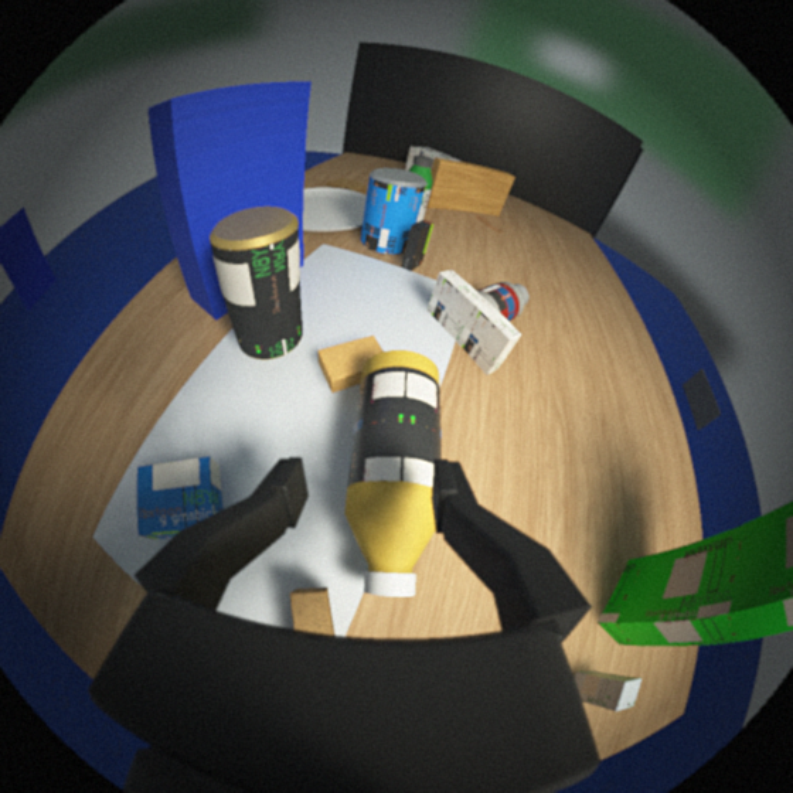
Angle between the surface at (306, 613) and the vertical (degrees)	90°
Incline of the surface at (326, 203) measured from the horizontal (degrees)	1°
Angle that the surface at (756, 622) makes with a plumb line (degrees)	0°
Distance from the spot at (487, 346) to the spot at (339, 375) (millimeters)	141 mm
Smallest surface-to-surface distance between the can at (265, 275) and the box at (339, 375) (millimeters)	27 mm
